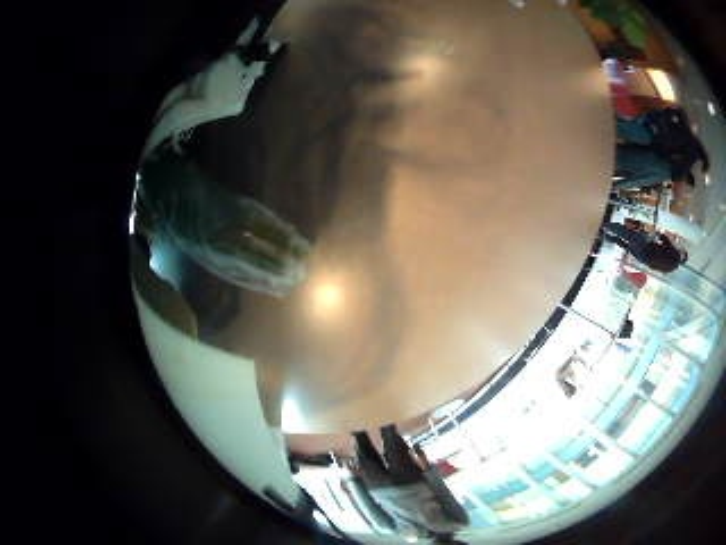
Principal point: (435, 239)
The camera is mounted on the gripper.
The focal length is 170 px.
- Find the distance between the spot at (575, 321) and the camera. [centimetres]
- Approximately 198.9 centimetres
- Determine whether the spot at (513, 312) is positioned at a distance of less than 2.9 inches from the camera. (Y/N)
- N
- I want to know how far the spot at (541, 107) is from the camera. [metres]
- Approximately 0.076 metres
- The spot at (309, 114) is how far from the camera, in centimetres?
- Approximately 3.9 centimetres
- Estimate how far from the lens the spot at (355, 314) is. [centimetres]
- Approximately 6.8 centimetres
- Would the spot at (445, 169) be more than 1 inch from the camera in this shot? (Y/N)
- Y
